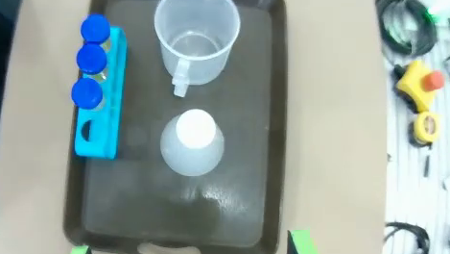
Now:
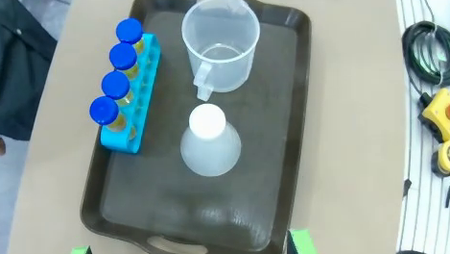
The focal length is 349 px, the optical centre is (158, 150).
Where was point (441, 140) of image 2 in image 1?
[416, 111]
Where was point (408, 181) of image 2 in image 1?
[388, 156]
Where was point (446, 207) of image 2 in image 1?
[425, 176]
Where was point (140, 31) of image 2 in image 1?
[108, 29]
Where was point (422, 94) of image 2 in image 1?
[395, 66]
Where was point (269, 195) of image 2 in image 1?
[256, 189]
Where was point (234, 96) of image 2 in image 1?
[211, 88]
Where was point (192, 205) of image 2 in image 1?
[178, 207]
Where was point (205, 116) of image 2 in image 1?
[193, 124]
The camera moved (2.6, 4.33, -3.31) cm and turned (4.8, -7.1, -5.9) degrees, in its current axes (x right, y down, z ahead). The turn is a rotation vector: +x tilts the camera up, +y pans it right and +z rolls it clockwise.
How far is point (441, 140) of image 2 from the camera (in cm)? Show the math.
Match in image 1: (416, 111)
Lens distortion: too large to triangulate
Depth by eye ≈ 53.9 cm
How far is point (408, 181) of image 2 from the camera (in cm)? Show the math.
Match in image 1: (388, 156)
Lens distortion: too large to triangulate
Depth by eye ≈ 53.7 cm
